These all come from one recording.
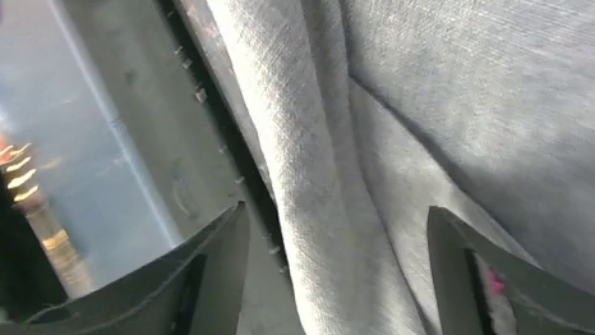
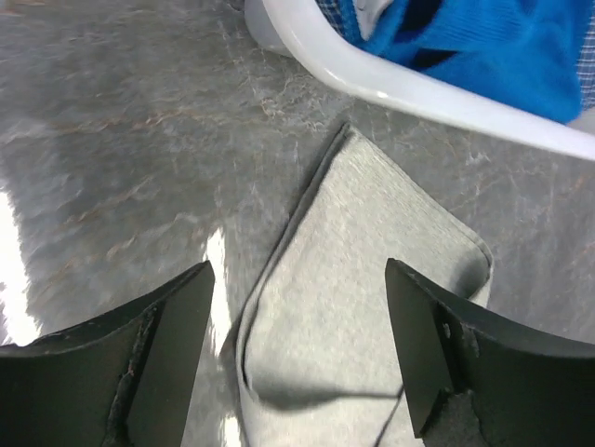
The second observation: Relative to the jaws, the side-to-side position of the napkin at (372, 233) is 5 centimeters right.
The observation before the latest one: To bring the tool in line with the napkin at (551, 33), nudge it right.
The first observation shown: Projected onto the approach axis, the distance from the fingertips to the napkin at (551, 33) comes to 2 centimeters.
